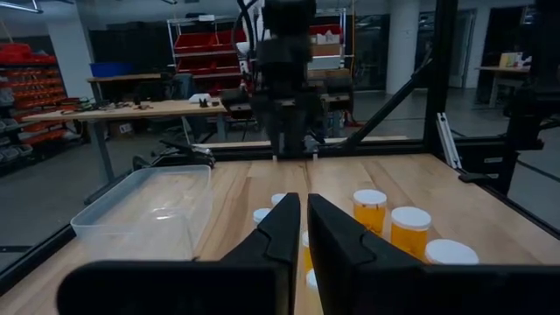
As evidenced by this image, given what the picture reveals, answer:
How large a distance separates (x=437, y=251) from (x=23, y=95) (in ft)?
15.93

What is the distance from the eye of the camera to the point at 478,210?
488 mm

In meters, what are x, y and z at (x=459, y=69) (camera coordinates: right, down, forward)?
(3.071, -1.571, 4.853)

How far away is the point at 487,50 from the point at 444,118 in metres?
5.26

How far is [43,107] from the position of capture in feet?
12.46

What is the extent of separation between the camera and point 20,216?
2383 mm

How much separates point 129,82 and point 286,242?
4.04m

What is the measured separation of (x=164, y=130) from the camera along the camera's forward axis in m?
4.11

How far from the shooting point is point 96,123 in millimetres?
2655

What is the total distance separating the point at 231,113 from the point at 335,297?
14.77 inches

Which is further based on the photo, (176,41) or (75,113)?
(176,41)

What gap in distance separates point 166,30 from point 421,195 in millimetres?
4611

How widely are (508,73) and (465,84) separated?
0.75 m

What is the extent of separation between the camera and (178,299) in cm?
3.6

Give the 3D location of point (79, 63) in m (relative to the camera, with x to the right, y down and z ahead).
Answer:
(-2.937, -1.402, 4.051)

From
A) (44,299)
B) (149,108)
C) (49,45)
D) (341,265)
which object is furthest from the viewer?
(49,45)

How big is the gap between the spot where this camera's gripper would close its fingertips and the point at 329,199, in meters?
0.46

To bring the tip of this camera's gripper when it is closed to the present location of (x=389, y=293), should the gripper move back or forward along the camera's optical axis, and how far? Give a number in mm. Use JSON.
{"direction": "back", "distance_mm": 65}

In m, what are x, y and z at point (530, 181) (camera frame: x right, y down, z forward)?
(2.059, 0.176, 2.321)

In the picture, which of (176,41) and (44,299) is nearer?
(44,299)

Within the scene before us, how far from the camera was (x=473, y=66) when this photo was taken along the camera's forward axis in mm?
4786

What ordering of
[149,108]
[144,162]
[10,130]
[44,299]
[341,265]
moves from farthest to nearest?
[10,130]
[149,108]
[144,162]
[44,299]
[341,265]

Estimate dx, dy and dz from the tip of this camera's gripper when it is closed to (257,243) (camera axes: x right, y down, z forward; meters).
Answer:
(-0.016, 0.001, -0.042)

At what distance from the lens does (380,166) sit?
69.9cm

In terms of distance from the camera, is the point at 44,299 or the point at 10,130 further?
the point at 10,130

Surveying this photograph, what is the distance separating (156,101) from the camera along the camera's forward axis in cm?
286.7

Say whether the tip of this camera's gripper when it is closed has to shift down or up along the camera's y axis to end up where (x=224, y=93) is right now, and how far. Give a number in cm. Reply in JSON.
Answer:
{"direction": "up", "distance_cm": 11.8}
